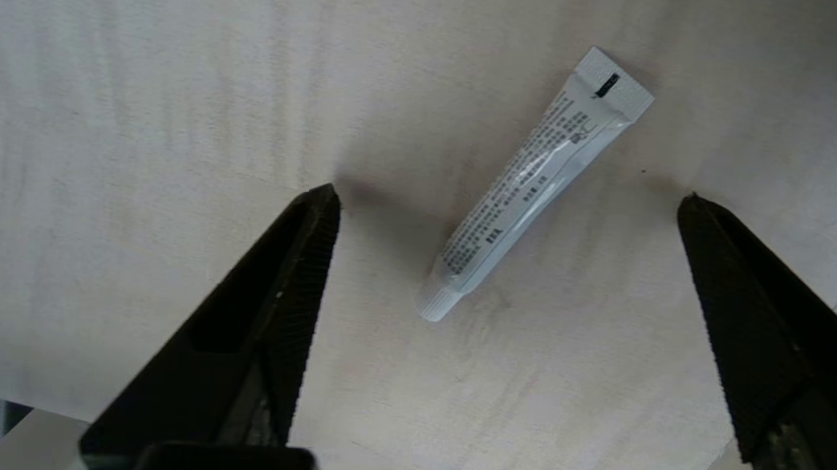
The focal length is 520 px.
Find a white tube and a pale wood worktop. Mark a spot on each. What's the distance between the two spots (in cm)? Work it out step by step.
White tube: pixel (530, 181), depth ≈ 11.7 cm
Pale wood worktop: pixel (150, 79), depth ≈ 12.2 cm
Gap across the image ≈ 9.3 cm
Depth gap = 12.2 − 11.7 = 0.5 cm
Total distance = √(gap across the image² + depth gap²) = √(9.3² + 0.5²) = 9.3 cm
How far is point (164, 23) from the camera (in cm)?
11.6
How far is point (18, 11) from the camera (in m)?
0.117
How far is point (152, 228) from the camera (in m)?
0.139
